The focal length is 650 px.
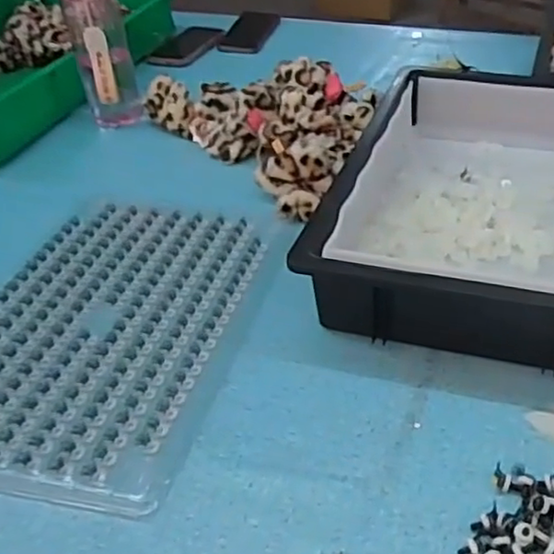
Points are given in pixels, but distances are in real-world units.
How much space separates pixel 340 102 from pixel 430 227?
244 millimetres

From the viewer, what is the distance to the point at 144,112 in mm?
1025

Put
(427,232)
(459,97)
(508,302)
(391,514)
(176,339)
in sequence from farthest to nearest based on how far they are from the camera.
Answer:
1. (459,97)
2. (427,232)
3. (176,339)
4. (508,302)
5. (391,514)

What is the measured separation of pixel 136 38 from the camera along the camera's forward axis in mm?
1097

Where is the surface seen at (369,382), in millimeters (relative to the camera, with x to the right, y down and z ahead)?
(81, 92, 562)

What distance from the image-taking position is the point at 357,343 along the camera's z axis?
596 millimetres

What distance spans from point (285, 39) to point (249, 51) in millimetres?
75

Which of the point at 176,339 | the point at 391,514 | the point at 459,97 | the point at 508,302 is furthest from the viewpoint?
the point at 459,97

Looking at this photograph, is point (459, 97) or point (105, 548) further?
point (459, 97)

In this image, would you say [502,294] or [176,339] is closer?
[502,294]

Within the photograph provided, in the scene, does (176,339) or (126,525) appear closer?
(126,525)

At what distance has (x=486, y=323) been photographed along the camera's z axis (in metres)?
0.528

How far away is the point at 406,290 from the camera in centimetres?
53.7

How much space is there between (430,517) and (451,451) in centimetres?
6.0

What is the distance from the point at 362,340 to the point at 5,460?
30.6cm

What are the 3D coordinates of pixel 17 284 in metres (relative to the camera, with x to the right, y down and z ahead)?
(-0.260, 0.008, 0.701)

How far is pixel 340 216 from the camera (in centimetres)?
60.2

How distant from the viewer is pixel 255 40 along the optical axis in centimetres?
121.3

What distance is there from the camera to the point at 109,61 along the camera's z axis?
935 millimetres

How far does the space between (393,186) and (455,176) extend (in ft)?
0.247

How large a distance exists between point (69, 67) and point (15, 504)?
0.713m

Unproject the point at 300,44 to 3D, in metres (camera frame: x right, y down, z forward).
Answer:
(0.046, -0.419, 1.185)

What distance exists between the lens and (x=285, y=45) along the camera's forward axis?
3.884 feet
